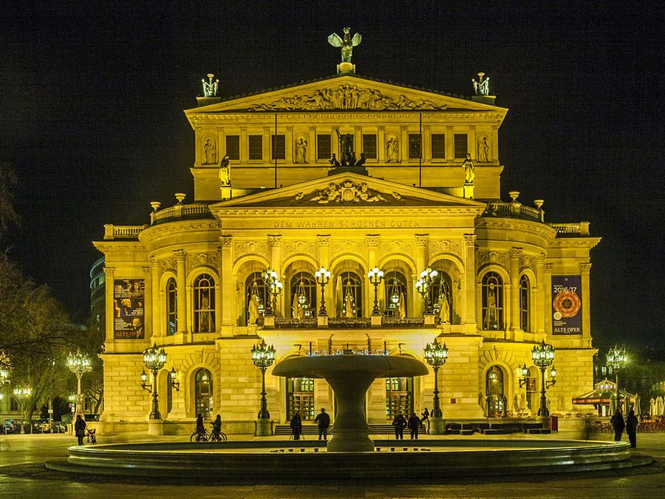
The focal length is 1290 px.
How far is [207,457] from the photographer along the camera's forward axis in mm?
31223

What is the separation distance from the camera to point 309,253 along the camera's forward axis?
72.7 m

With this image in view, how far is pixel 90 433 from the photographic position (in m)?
62.3

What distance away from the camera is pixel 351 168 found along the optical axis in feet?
237

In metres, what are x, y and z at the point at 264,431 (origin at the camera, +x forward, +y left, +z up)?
(59.62, 3.16, -8.41)

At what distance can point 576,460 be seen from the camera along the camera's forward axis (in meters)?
32.5

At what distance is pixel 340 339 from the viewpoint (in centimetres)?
6995

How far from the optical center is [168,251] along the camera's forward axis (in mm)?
78199

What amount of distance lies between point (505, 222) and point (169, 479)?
48.7 metres

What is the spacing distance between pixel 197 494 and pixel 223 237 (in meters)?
46.8

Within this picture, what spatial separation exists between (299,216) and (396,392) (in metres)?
11.3

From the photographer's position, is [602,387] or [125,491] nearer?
[125,491]

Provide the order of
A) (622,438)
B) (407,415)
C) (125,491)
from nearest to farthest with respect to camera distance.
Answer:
1. (125,491)
2. (622,438)
3. (407,415)

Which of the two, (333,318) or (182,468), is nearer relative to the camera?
(182,468)

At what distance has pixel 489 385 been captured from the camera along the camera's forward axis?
7711cm

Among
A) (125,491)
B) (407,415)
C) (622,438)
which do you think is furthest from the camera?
(407,415)

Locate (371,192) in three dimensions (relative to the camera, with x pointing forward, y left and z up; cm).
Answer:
(7203, -217, 319)

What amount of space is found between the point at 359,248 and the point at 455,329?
278 inches

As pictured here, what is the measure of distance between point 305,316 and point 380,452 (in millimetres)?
38798

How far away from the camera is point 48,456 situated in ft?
153

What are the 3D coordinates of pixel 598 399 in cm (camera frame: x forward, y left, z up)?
(7228, -1499, -847)

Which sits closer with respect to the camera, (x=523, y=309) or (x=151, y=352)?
(x=151, y=352)

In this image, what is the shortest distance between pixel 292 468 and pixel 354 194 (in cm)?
4228
